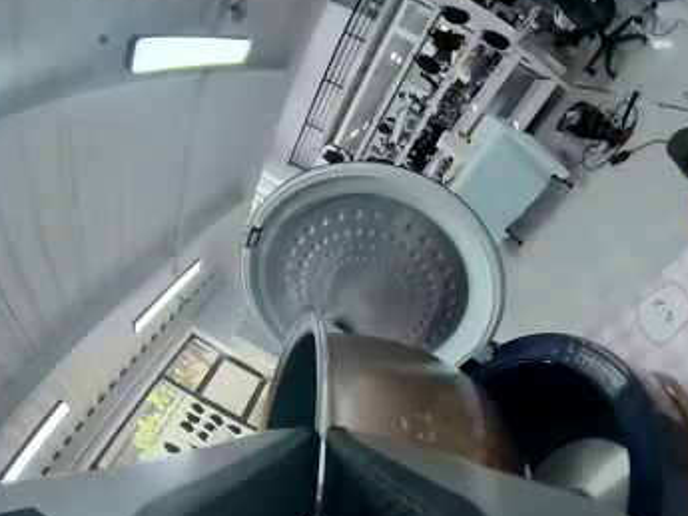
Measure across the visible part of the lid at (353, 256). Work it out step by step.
Actual size ≈ 25.1 cm
Edges: (245, 243), (504, 275)
Size in the image = √((504 − 245)² + (275 − 243)²) = 261 px
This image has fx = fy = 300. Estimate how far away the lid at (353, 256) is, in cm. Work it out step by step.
Distance = focal length × actual size ÷ size in the image = 300 × 25.1 ÷ 261 = 28.9 cm
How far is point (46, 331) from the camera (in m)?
1.934
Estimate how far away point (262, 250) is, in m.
0.310
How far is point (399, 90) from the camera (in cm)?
278.7
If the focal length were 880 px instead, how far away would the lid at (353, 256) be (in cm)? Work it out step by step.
Distance = focal length × actual size ÷ size in the image = 880 × 25.1 ÷ 261 = 84.6 cm
